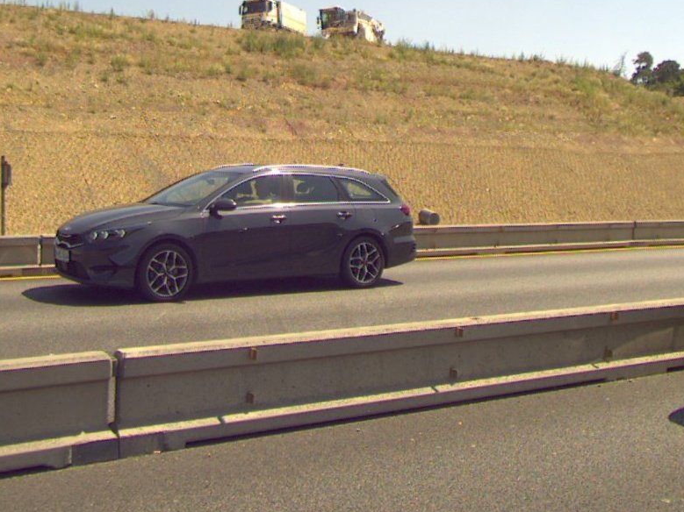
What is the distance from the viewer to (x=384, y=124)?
5048 centimetres

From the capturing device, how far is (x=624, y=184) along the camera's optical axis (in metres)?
55.1

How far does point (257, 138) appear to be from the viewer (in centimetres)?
4383

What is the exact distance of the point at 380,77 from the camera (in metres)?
61.5

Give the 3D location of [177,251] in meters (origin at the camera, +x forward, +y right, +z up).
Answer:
(9.38, -1.80, 0.05)

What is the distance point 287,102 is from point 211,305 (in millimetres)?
46222

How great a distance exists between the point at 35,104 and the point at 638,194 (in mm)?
35945

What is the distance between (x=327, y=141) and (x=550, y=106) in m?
30.4

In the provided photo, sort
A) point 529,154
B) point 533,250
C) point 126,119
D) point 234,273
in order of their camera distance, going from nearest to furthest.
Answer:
1. point 234,273
2. point 533,250
3. point 126,119
4. point 529,154

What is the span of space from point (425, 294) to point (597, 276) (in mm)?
3129

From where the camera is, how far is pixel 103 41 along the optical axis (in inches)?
2028

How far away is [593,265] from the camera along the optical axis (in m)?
13.1

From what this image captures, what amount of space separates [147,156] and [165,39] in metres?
19.3

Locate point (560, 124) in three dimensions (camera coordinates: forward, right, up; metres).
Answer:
(60.30, 14.96, 8.81)

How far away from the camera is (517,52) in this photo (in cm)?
7842

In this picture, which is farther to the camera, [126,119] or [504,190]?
[504,190]

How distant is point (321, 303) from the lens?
9.03m

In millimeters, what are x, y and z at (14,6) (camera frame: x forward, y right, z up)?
(51402, -20447, 14877)

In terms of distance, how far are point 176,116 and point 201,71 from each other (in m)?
11.3

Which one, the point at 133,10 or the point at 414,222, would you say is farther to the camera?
the point at 133,10

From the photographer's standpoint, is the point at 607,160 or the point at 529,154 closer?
the point at 529,154

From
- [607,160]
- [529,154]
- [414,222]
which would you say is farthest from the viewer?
[607,160]

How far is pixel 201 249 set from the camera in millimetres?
9711
